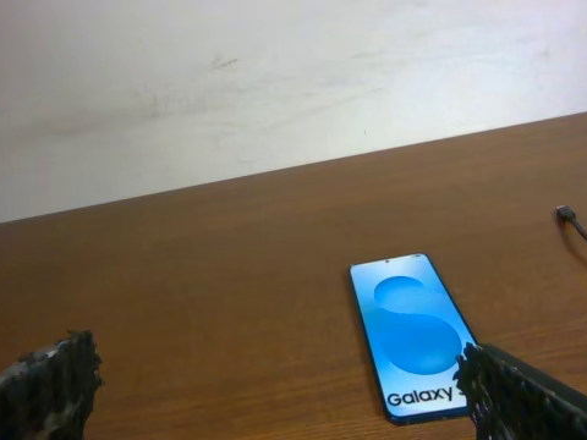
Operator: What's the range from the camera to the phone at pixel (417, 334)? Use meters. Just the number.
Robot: 0.30
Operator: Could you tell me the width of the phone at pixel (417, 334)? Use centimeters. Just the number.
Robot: 8
